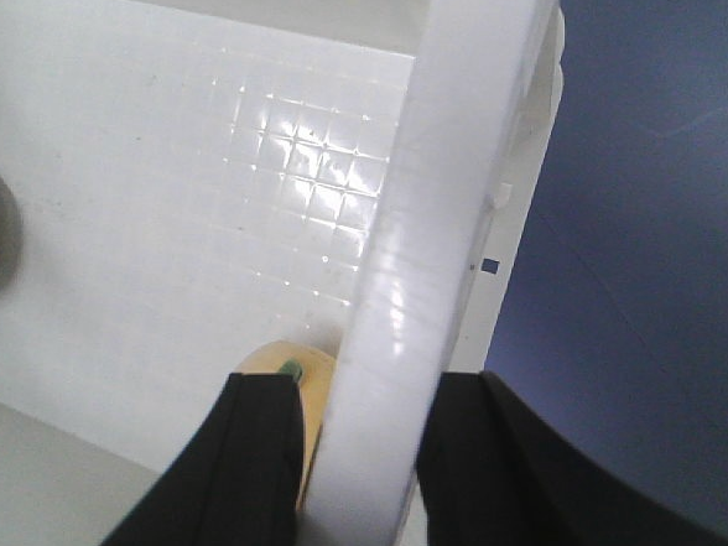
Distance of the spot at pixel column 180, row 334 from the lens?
36 centimetres
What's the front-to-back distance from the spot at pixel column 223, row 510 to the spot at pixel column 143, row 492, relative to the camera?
28 centimetres
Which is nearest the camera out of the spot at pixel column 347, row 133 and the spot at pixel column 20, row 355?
the spot at pixel column 347, row 133
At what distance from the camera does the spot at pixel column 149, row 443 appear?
37 centimetres
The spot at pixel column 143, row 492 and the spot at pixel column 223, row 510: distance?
31 centimetres
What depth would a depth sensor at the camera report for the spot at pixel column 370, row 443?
9 centimetres
